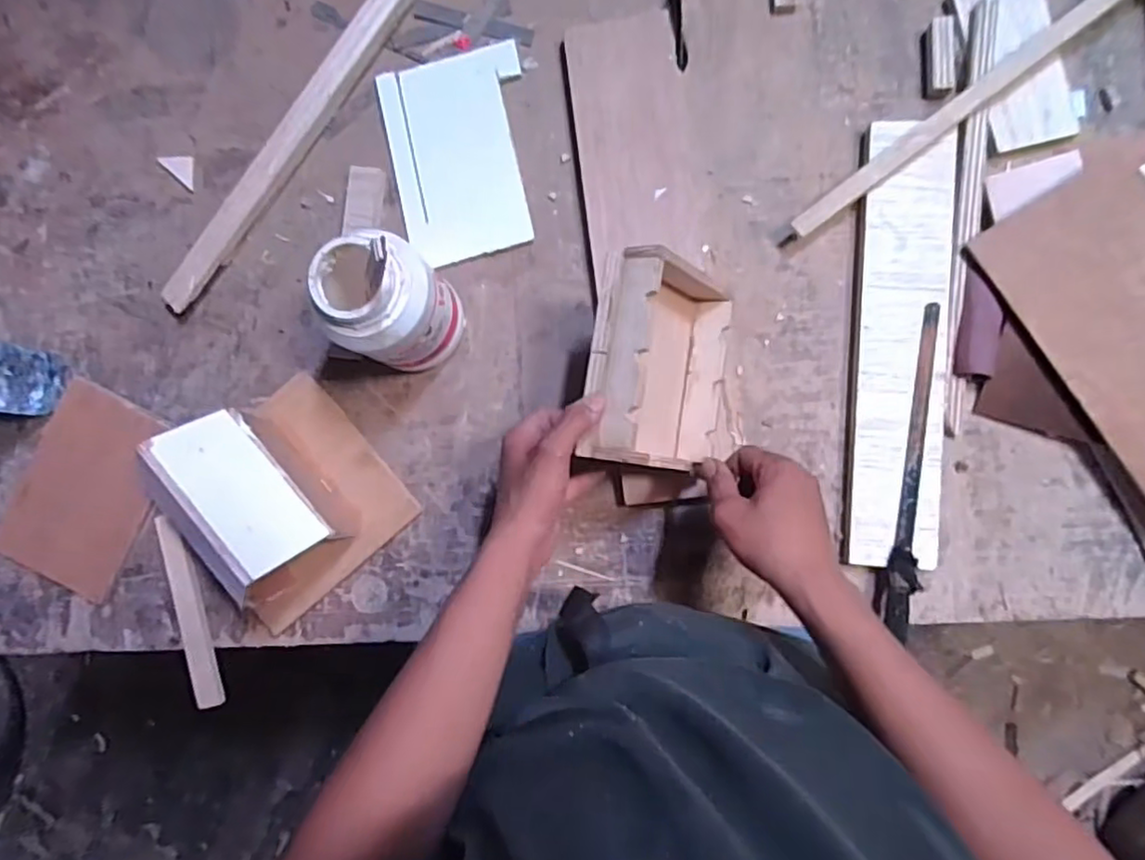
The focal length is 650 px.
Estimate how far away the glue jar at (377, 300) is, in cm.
55.2
